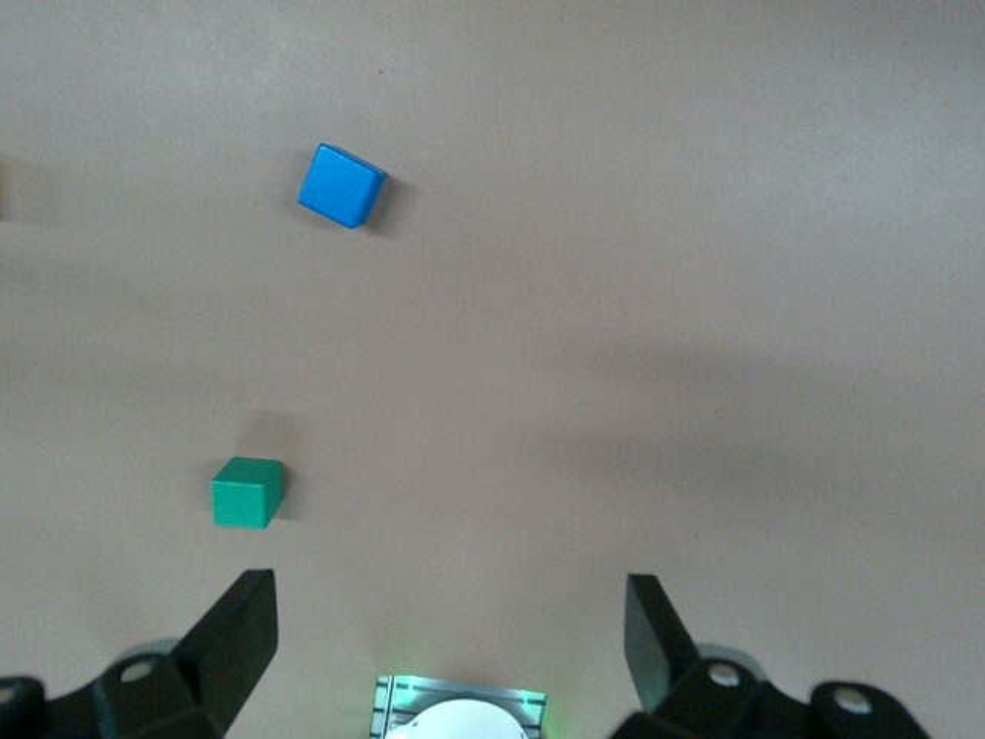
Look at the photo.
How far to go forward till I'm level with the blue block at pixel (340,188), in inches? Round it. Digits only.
13
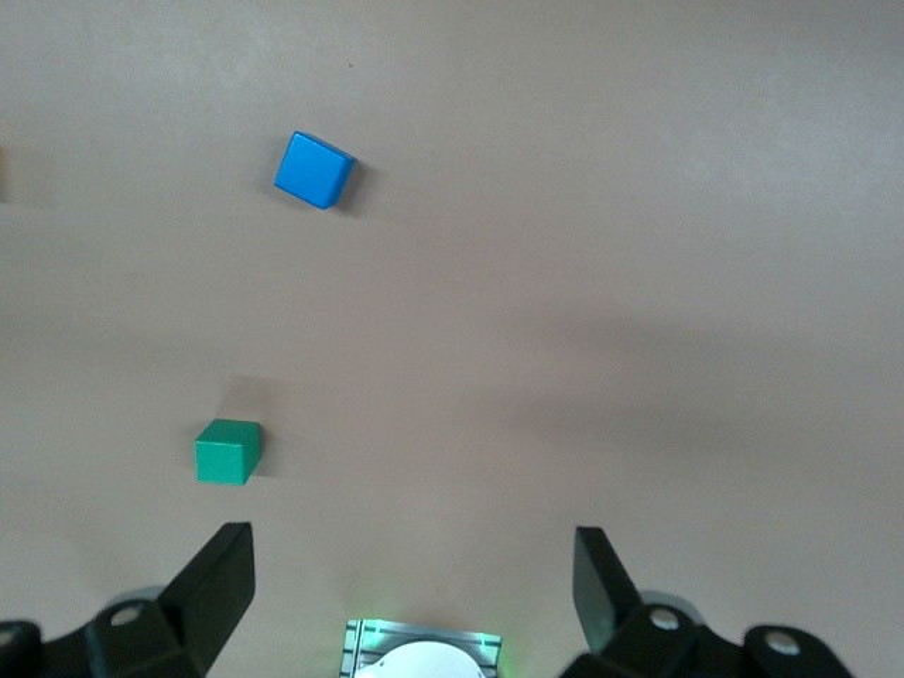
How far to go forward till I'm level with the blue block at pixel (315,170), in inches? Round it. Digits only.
13
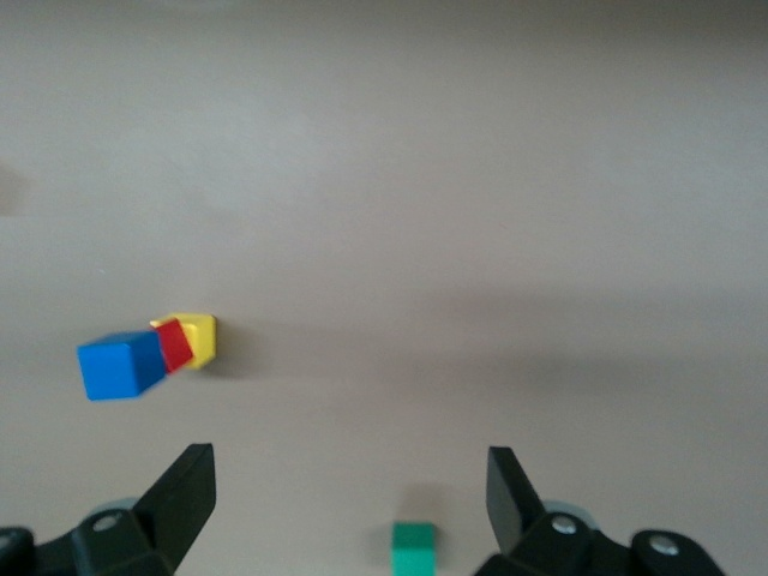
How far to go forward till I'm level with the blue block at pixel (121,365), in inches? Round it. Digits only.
9
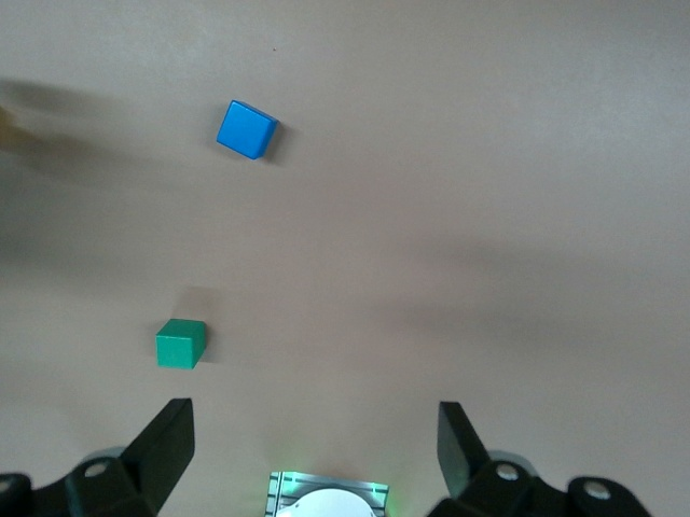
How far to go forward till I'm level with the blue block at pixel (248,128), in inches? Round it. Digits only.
13
